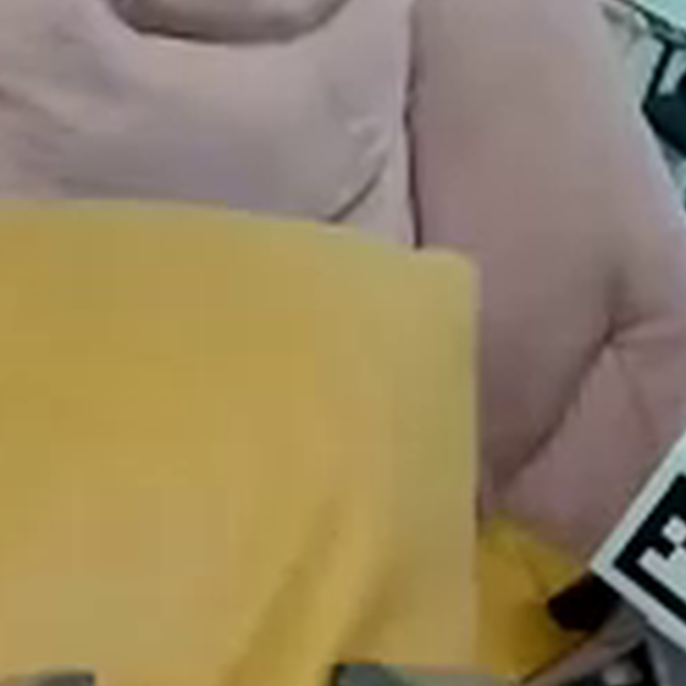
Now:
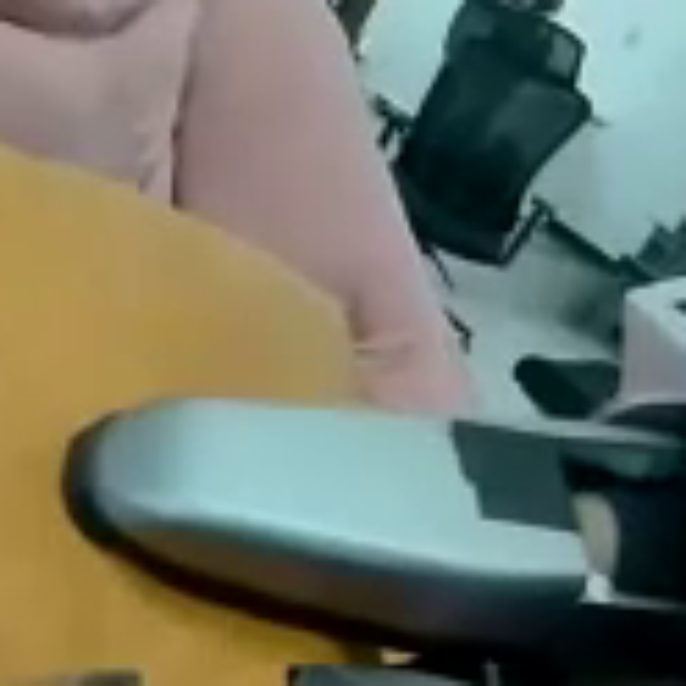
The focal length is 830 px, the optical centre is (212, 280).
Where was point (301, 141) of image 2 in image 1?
[543, 108]
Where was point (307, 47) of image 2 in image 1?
[543, 0]
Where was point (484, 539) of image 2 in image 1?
out of view
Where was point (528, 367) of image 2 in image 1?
out of view
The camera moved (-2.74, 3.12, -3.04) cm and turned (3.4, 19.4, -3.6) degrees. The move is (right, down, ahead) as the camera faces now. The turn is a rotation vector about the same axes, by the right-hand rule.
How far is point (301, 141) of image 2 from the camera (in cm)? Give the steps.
Same point in image 1: (543, 108)
Lens distortion: too large to triangulate
Depth ≈ 59.2 cm
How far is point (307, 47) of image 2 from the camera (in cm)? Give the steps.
Same point in image 1: (543, 0)
Lens distortion: too large to triangulate
Depth ≈ 60.8 cm
